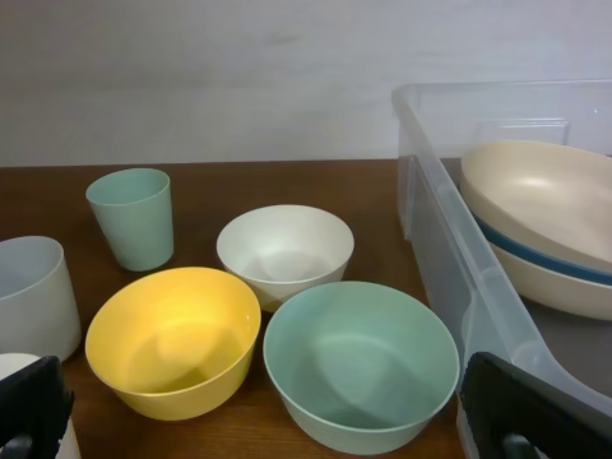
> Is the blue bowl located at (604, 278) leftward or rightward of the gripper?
right
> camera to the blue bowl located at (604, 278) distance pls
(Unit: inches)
10.6in
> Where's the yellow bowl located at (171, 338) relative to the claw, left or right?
left
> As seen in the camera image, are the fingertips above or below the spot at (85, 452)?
above
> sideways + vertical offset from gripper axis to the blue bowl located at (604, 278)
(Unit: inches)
right: 8.7in and down: 3.0in
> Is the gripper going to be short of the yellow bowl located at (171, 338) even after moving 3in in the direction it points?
yes
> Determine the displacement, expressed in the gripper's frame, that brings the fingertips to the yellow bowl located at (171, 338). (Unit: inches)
left: 2.9in, down: 5.4in and forward: 6.8in
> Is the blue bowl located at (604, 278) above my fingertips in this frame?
yes
